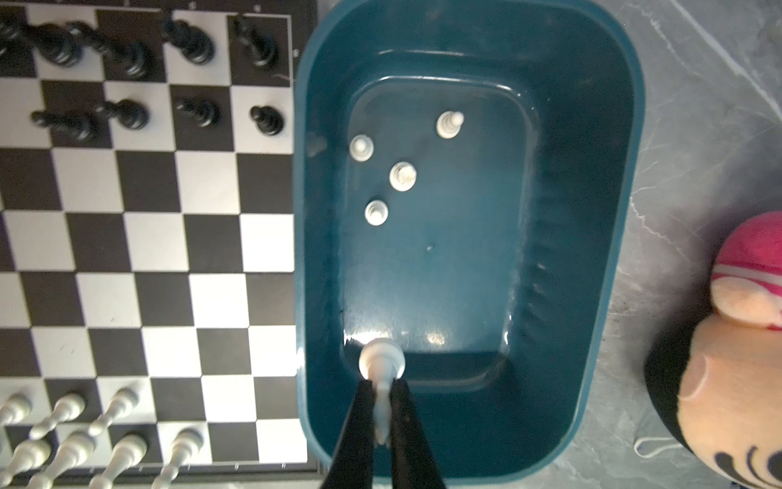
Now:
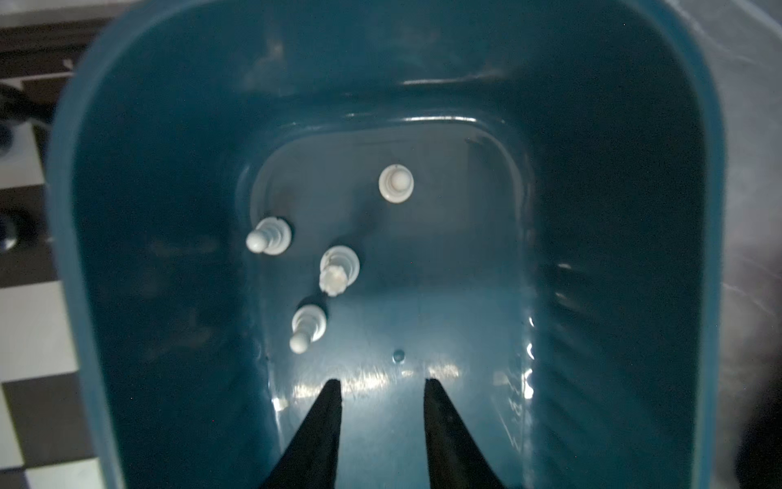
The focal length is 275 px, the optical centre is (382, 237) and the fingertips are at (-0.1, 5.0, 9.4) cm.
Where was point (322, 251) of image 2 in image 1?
[392, 163]
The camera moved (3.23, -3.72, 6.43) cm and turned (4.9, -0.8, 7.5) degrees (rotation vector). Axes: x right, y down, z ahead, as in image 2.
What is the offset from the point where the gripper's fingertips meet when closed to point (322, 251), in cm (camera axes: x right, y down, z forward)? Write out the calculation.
In image 1: (392, 163)
Lens distortion: small
Without the rotation = (392, 163) rotated by (-4.9, 0.8, -7.5) degrees = (388, 187)
Parallax in x = 388 − 322 = 66 px
Pixels from centre = 388 − 382 = 6 px
Depth = (focal length × move right − pixels from centre × move ahead) ÷ parallax = (275 × 3.23 − 6 × 6.43) ÷ 66 = (888.25 − 38.58) ÷ 66 = 849.67 ÷ 66 = 12.9 cm
Right of the camera = (x − centre x) × depth ÷ focal length = (322 − 382) × 12.9 ÷ 275 = -2.8 cm
Down from the camera = (y − centre y) × depth ÷ focal length = (251 − 237) × 12.9 ÷ 275 = 0.7 cm
Offset = (right, down, depth) − fingertips = (-2.8, 0.7, 12.9) − (-0.1, 5.0, 9.4) = (-2.7, -4.3, 3.5) cm
Would closing now pinch that exact spot? no
